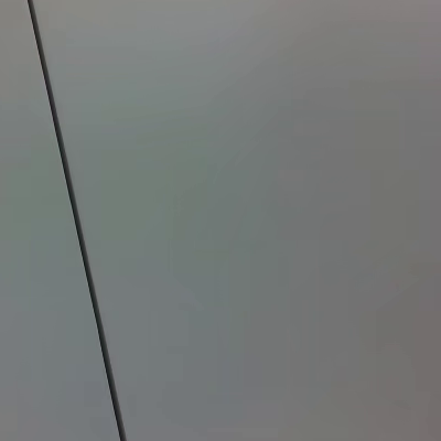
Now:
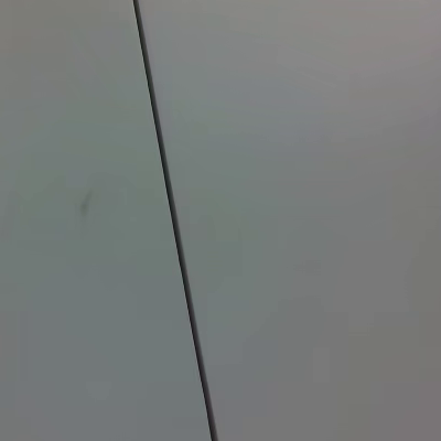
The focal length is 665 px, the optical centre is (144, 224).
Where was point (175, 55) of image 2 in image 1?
[60, 2]
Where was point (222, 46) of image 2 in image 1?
out of view
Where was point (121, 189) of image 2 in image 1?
[12, 130]
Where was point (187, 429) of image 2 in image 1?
[80, 346]
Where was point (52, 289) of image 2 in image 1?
out of view
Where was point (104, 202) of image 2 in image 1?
out of view
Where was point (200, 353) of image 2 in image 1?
[90, 278]
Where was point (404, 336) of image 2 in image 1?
[270, 255]
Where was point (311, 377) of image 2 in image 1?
[190, 294]
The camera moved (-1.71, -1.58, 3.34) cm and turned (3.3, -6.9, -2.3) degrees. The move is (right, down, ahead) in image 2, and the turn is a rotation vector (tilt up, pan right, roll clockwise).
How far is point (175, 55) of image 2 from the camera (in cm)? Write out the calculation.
In image 1: (60, 2)
Lens distortion: small
Corrected for the turn = (60, 2) rotated by (-3.3, 6.9, 2.3) degrees = (149, 44)
Shift in x = 149 - 175 = -26 px
Pixels from centre = 149 - 144 = 5 px
Depth = (focal length * move right - pixels from centre * move ahead) / shift = (665 * (-1.71) - 5 * 3.34) / (-26) = (-1137.15 - 16.7) / (-26) = -1153.85 / (-26) = 44.4 cm
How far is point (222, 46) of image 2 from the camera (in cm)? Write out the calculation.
In image 1: out of view, so can't triangulate
Estimated depth ≈ 45.9 cm
